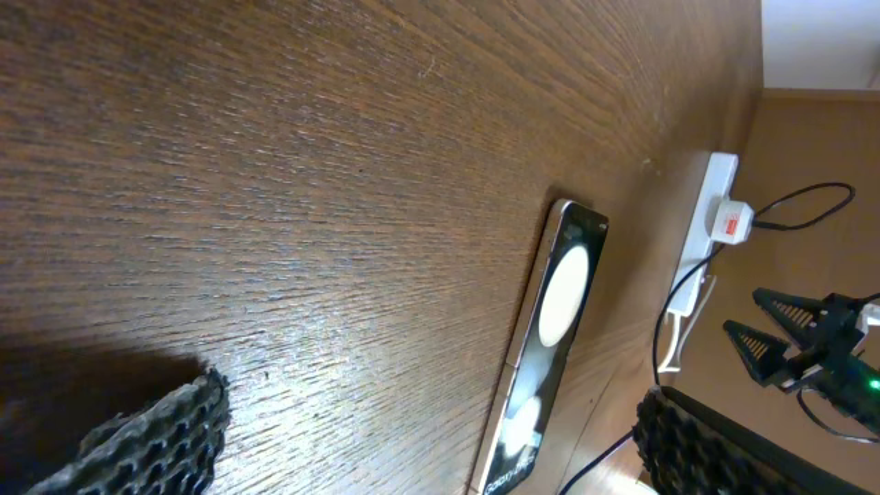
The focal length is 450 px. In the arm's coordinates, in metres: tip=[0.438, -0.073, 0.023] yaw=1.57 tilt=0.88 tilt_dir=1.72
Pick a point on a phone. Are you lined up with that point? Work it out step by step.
Phone: at (550, 343)
Spot straight below the gripper: (319, 339)
Error right in the picture ≈ 0.138 m
Error up in the picture ≈ -0.063 m
Picture right, in the arm's axes = (cos(yaw), sin(yaw)) = (cos(1.57), sin(1.57)) = (0.001, 1.000)
Picture up, in the arm's axes = (-sin(yaw), cos(yaw)) = (-1.000, 0.001)
Move = error right * picture right + error up * picture up = 0.138 * (0.001, 1.000) + (-0.063) * (-1.000, 0.001) = (0.063, 0.138) m
New position = tip + move = (0.438, -0.073) + (0.063, 0.138) = (0.501, 0.065) m
Distance to move = sqrt(0.063^2 + 0.138^2) = 0.152 m
Lined up (within 0.02 m)? 0.152 >= 0.02, so no
